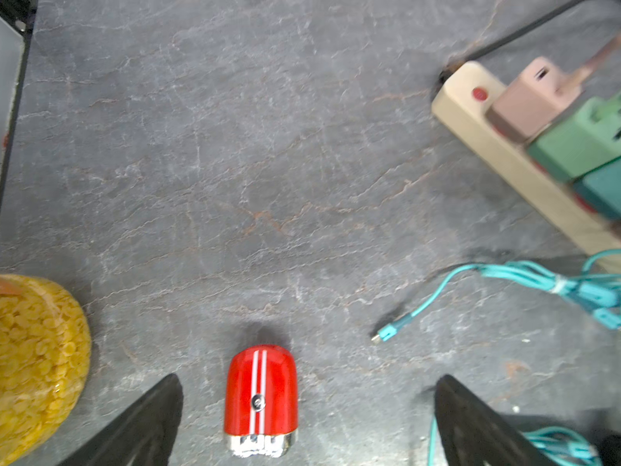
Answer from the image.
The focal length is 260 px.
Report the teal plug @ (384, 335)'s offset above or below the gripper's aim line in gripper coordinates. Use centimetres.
You'd move 8.4cm down.
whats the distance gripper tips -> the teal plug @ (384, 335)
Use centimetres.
Looks like 14.6cm.
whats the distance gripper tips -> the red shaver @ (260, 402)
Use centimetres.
Looks like 12.1cm.
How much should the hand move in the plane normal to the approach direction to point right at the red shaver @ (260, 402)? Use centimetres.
Go 3.6cm left and 10.1cm down.
